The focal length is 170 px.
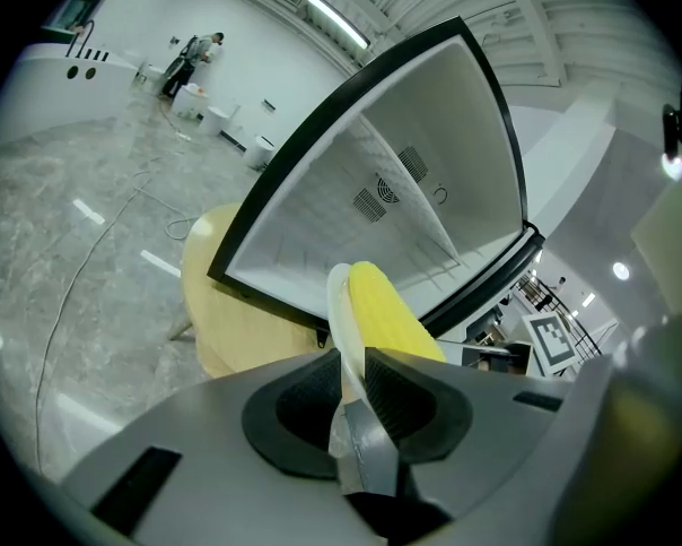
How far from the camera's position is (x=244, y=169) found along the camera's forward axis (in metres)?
2.233

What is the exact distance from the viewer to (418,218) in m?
0.393

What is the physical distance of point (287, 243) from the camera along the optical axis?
355mm

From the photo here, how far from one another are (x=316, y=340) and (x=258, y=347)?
11.9 centimetres

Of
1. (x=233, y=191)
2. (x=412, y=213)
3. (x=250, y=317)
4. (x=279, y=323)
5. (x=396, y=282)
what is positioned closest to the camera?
(x=250, y=317)

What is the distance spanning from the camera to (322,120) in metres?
0.123

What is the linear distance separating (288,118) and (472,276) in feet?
11.518

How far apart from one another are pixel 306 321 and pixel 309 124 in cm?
28.8

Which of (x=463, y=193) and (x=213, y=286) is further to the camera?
(x=463, y=193)

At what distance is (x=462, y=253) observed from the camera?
13.55 inches

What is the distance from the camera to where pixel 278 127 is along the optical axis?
2331 millimetres

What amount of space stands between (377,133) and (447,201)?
13.77 inches

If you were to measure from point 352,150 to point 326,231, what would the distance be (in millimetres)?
194

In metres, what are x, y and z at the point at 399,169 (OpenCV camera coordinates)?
(0.081, -0.146, 0.208)

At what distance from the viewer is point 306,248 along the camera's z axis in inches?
16.10

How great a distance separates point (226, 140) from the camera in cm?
236.4

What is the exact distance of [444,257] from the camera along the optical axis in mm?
376

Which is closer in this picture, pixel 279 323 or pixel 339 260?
pixel 279 323

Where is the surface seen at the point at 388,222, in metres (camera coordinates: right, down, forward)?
(0.125, -0.133, 0.423)

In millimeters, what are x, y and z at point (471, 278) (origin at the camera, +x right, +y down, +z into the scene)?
(283, 14, 315)

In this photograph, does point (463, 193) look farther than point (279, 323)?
Yes

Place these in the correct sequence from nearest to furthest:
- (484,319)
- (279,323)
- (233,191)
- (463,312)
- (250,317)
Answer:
1. (250,317)
2. (279,323)
3. (463,312)
4. (484,319)
5. (233,191)

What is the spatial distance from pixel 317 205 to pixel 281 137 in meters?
3.240
